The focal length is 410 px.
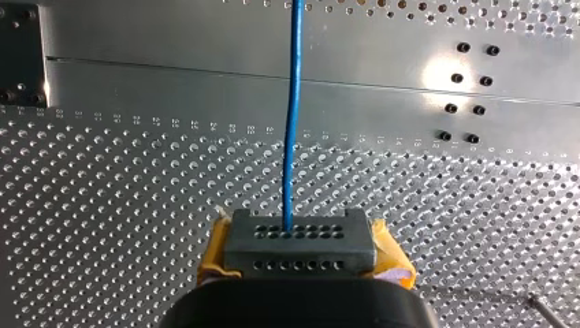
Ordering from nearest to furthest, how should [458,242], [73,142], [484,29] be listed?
[484,29] < [73,142] < [458,242]

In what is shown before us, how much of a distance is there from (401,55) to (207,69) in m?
0.197

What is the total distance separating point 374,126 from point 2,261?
45.7 cm

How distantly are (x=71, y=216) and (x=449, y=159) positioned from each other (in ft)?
1.395

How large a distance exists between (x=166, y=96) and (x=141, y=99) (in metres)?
0.026

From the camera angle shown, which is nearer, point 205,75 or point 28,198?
point 205,75

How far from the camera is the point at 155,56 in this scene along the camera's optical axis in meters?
0.415

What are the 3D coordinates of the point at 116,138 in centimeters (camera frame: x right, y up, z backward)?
(-18.7, 3.9, -44.1)

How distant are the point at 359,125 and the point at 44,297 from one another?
0.426m

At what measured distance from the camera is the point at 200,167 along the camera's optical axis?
1.479ft

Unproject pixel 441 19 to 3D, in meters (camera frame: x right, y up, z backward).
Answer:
(0.146, 0.153, -0.406)

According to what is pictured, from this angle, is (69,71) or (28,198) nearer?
(69,71)

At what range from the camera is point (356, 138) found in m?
0.442

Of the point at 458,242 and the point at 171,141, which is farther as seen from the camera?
the point at 458,242

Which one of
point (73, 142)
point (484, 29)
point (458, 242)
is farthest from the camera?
point (458, 242)

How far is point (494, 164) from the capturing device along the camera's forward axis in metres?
0.451

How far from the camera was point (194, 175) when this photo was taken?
0.453 metres

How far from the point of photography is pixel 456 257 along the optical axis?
0.486 m

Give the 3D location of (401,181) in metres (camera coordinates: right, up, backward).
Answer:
(0.121, -0.006, -0.456)

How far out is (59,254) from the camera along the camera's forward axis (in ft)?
1.582

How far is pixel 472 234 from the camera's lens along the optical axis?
477mm

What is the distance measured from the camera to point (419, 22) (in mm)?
406

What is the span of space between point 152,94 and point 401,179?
28.1cm
